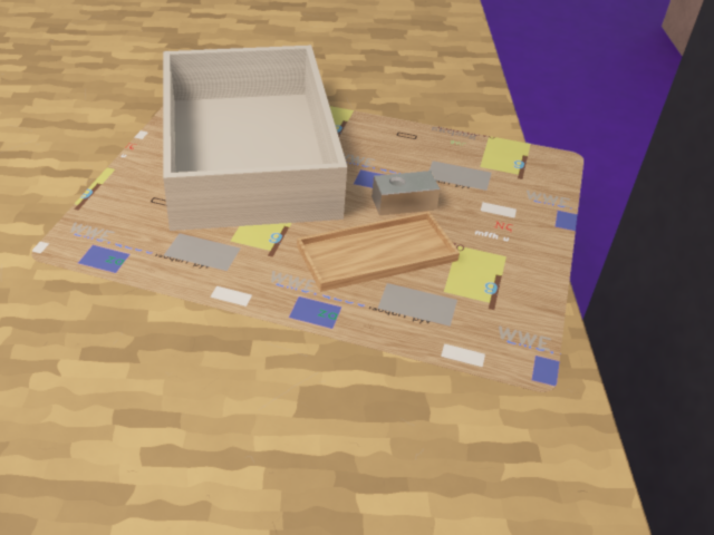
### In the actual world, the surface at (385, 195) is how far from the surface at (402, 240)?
about 5.2 cm

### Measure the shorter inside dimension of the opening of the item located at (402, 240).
about 6.4 cm

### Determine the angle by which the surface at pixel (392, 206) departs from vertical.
about 0°

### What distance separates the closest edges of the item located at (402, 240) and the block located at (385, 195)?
about 1.4 cm

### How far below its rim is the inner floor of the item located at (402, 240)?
about 0.8 cm

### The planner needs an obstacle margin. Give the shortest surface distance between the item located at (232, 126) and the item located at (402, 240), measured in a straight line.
about 2.7 cm

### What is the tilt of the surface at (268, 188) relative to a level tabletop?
about 90°

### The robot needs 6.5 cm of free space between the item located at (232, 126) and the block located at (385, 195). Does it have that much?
no

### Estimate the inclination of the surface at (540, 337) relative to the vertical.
about 90°

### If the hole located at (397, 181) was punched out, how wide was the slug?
about 1.7 cm

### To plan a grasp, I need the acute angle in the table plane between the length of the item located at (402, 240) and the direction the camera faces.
about 65°

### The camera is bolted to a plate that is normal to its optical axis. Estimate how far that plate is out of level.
about 48°

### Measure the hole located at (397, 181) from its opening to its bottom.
about 0.5 cm

